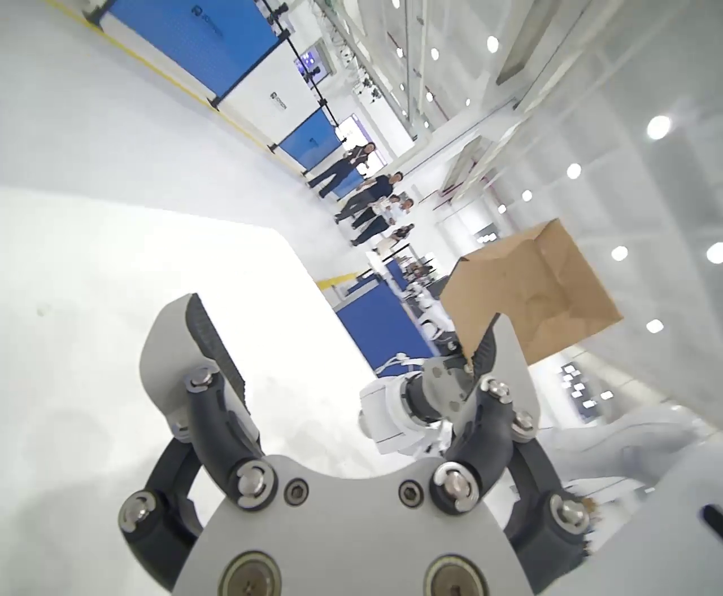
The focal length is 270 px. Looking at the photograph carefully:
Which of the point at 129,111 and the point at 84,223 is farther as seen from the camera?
the point at 129,111

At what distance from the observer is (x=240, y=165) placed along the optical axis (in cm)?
278.0

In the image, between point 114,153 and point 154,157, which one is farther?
point 154,157

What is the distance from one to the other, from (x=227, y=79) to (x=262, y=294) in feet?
11.80

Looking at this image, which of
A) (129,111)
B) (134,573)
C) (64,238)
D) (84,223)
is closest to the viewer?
(134,573)

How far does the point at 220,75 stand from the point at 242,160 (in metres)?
0.93

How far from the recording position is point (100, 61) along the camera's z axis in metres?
1.56

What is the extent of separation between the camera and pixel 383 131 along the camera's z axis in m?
6.33

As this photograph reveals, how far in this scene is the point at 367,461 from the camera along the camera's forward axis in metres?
0.52

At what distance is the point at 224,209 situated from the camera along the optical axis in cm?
201.6

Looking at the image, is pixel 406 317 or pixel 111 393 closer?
pixel 111 393

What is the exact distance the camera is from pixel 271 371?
424mm

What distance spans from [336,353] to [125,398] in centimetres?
45.5

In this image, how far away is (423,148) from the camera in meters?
4.98

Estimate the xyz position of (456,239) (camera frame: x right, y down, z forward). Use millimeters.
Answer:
(2601, -1641, 6681)

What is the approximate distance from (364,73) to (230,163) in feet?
17.32

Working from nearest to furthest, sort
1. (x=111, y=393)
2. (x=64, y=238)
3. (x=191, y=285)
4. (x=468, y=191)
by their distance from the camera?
(x=111, y=393) → (x=64, y=238) → (x=191, y=285) → (x=468, y=191)

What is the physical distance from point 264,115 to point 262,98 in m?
0.29

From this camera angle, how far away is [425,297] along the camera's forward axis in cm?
237.2

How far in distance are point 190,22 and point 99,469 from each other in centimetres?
342.6

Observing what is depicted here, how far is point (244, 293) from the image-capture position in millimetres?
471

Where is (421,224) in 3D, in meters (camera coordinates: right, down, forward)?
(1.757, -2.023, 6.802)

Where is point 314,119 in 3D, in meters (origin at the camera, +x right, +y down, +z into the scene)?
(-0.608, -3.019, 4.307)
